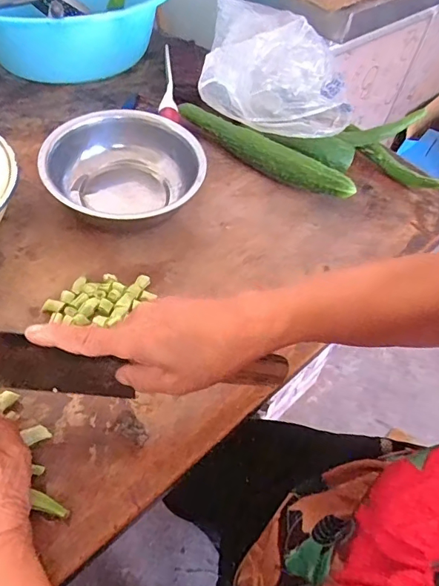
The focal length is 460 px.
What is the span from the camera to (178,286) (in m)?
0.535

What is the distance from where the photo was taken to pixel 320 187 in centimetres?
61.9

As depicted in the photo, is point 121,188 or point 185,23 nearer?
point 121,188

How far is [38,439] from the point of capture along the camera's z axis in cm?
40.7

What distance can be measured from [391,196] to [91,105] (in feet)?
1.613

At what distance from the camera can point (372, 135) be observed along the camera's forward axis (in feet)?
2.208

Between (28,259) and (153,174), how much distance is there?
0.697 feet

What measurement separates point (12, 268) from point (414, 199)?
551 millimetres

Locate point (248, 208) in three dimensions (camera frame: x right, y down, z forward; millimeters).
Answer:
(37, -115, 621)

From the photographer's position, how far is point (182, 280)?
0.543m

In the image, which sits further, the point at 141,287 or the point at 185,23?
the point at 185,23

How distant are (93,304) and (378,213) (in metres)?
0.405

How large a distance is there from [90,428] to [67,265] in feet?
0.639

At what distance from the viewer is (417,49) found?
1.060 metres

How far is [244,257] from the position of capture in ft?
1.875

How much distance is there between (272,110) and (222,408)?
0.450 m

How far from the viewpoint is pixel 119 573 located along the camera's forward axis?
887mm

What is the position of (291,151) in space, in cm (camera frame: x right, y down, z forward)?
(9.7, -19.3, 62.7)

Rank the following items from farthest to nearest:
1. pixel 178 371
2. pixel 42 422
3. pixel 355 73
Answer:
pixel 355 73, pixel 42 422, pixel 178 371

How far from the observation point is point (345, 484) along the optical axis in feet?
1.525

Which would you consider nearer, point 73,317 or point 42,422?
point 42,422

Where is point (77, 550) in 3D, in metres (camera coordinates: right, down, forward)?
(-0.115, 0.205, 0.377)

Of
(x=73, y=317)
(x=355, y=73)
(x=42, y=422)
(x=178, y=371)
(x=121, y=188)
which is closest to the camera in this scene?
(x=178, y=371)
